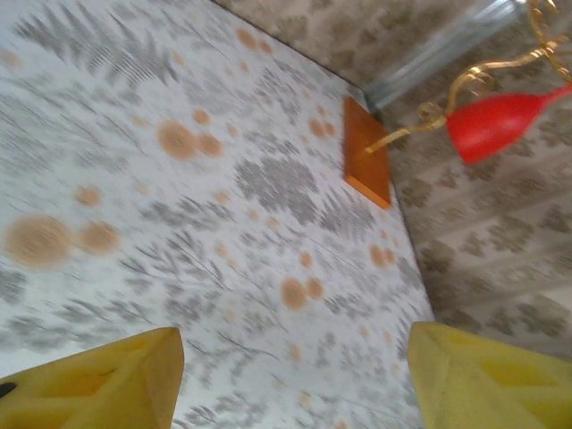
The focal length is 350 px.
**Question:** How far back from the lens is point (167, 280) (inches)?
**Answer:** Approximately 12.5 inches

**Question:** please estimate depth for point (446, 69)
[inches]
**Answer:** Approximately 28.5 inches

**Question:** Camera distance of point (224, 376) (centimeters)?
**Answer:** Approximately 32.0 centimeters

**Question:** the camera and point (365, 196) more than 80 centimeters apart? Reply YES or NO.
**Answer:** NO

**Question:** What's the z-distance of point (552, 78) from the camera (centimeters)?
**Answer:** Approximately 58.7 centimeters

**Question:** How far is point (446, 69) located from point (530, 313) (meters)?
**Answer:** Approximately 0.498 meters

